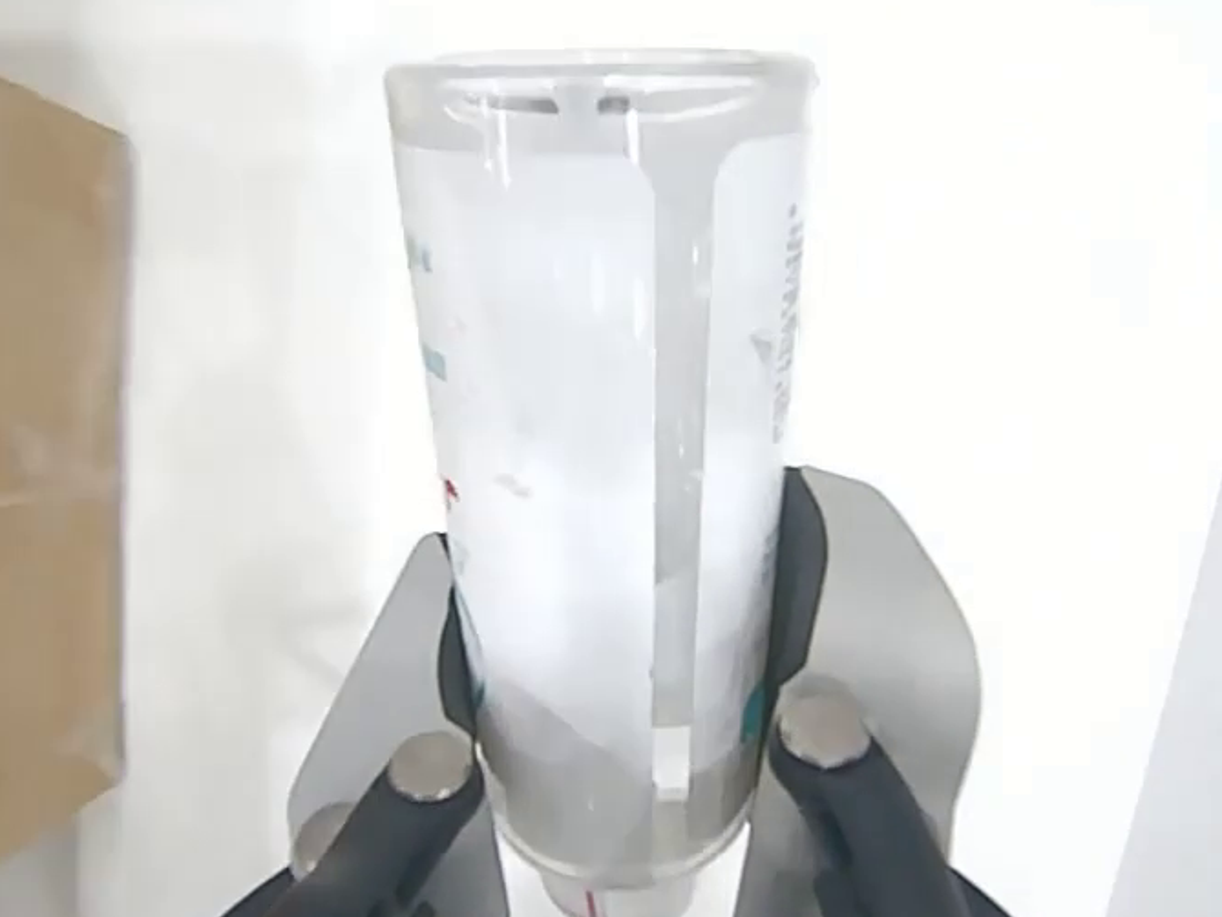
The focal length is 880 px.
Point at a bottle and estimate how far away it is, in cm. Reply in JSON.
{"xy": [609, 400], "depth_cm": 7.9}
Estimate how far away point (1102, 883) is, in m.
0.317
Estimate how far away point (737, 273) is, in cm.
7.6
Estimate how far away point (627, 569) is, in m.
0.087
